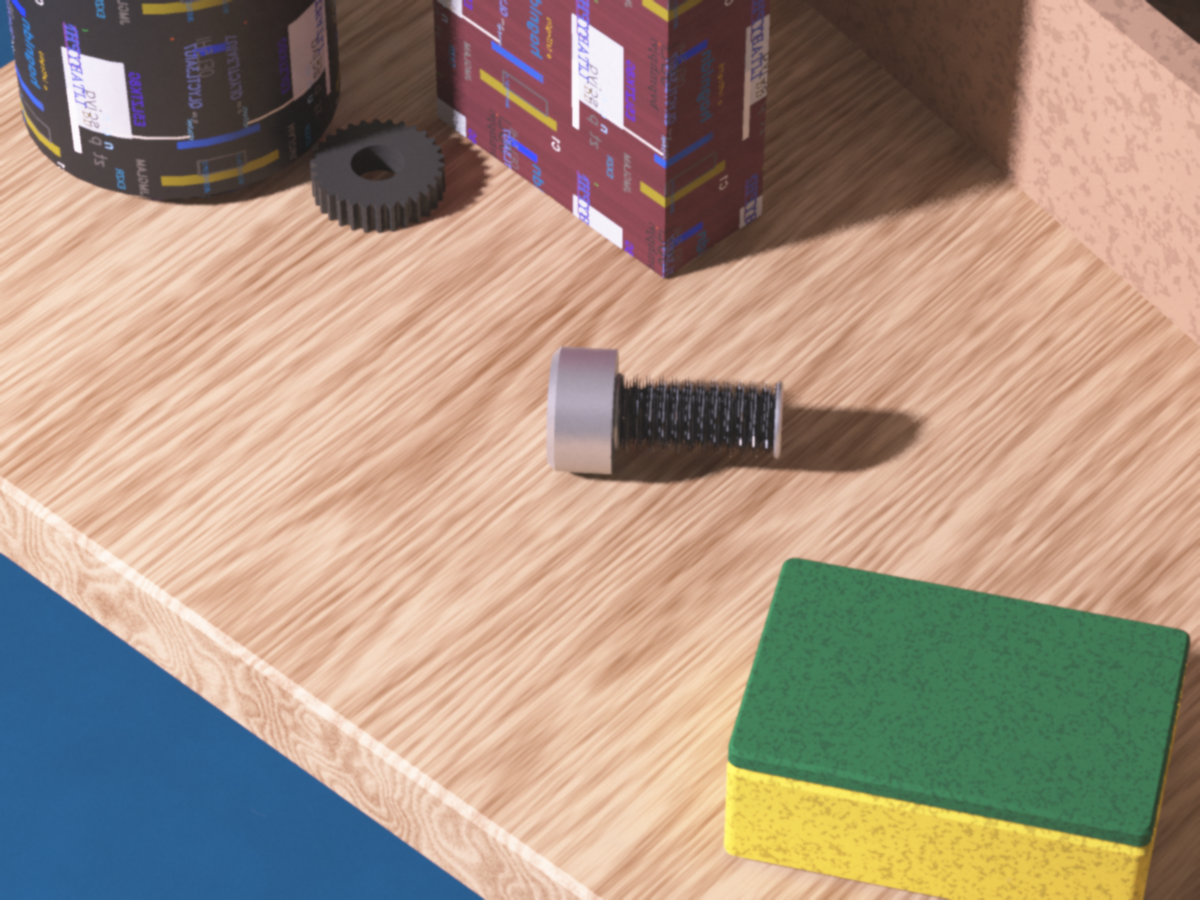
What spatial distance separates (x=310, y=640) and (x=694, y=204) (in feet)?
0.536

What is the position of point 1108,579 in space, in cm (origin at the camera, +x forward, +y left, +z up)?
(92.6, -12.3, -3.1)

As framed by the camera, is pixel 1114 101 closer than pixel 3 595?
Yes

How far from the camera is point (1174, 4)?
100.3 centimetres

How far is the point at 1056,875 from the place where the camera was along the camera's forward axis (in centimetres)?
84.1

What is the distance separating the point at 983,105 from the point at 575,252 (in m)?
0.117

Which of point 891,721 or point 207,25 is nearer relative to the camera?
point 891,721

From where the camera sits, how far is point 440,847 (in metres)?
0.895

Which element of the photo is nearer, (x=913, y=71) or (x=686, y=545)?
(x=686, y=545)

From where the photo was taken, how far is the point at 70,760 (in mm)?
2067

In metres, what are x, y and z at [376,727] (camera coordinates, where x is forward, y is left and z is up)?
(0.894, 0.052, -0.065)

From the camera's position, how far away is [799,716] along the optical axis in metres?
0.846

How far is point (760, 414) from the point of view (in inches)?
36.88

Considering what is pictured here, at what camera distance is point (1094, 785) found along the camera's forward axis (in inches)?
32.78

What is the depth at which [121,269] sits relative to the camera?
3.290 ft

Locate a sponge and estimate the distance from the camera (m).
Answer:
(952, 739), 0.842 m

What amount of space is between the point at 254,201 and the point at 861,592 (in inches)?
9.24

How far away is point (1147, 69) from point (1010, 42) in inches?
2.26
